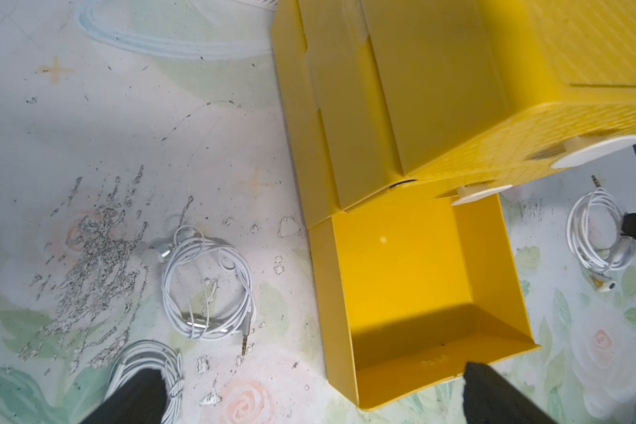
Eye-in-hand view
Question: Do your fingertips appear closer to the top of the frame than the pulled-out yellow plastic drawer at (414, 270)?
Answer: No.

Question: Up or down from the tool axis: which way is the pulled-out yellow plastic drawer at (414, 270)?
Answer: Down.

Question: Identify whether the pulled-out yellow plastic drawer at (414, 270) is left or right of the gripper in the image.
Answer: Right.

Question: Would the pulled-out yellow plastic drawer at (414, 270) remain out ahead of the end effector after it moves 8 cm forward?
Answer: Yes.

